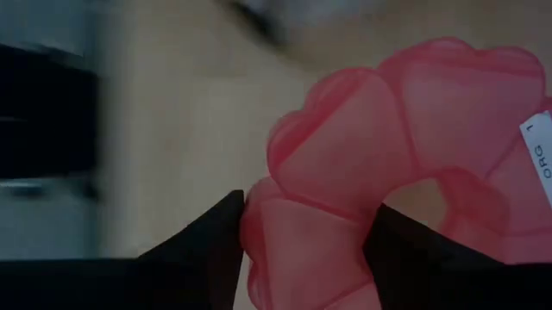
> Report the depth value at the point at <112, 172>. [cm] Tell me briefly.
23.8 centimetres.
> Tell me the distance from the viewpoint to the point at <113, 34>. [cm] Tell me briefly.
Around 23.4 centimetres.
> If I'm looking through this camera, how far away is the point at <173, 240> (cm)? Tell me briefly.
It's 6.6 centimetres away.
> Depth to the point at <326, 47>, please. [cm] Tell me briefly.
The depth is 17.8 centimetres.
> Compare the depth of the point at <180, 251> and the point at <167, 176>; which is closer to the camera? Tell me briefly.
I'd say the point at <180, 251>.
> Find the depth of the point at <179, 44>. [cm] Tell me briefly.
Around 21.3 centimetres.
